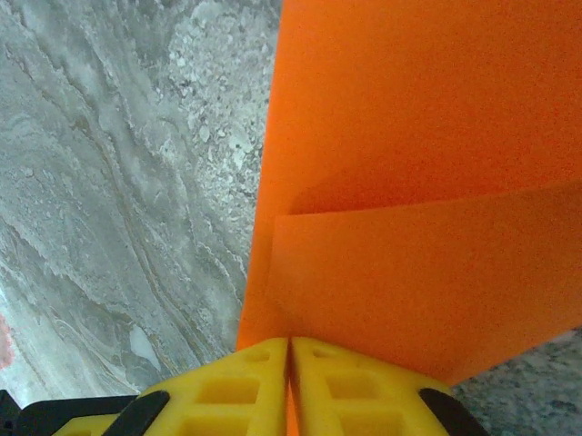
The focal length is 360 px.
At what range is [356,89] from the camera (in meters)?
0.066

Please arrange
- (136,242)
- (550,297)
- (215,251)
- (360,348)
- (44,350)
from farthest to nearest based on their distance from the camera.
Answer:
(44,350) > (136,242) > (215,251) > (360,348) > (550,297)

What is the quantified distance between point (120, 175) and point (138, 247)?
2.6 centimetres

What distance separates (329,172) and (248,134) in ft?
0.075

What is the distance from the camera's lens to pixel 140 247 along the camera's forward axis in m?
0.128

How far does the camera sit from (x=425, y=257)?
66 mm

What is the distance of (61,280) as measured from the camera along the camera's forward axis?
186mm

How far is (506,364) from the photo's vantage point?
2.47 inches

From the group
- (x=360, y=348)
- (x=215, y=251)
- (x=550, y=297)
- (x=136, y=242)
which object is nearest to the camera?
(x=550, y=297)

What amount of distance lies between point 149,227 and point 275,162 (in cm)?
6.1

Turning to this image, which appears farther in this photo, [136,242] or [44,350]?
[44,350]

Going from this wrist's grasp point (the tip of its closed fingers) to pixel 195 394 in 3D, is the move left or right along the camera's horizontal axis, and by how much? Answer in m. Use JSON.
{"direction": "left", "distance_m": 0.018}

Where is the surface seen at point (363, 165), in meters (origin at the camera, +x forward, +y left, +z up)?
(0.070, -0.014, 0.010)

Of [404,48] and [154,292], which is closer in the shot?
[404,48]

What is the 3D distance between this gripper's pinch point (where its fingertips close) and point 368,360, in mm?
25

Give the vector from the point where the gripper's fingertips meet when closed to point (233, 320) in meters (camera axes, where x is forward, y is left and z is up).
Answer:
(0.013, 0.019, 0.005)

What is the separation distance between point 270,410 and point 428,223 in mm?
42

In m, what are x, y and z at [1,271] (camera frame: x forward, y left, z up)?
(0.253, 0.209, -0.038)

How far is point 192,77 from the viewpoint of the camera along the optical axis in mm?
90

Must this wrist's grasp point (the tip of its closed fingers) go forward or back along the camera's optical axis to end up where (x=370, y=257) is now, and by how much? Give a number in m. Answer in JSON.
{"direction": "back", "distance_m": 0.021}

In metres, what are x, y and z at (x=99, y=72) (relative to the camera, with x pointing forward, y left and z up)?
(0.114, 0.062, 0.047)

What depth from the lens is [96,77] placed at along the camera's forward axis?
116 millimetres

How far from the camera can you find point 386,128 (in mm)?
65

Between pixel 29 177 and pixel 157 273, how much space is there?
104 millimetres

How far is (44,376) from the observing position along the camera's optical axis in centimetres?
26.0

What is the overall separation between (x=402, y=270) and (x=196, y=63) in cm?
6.9

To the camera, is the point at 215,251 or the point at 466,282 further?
the point at 215,251
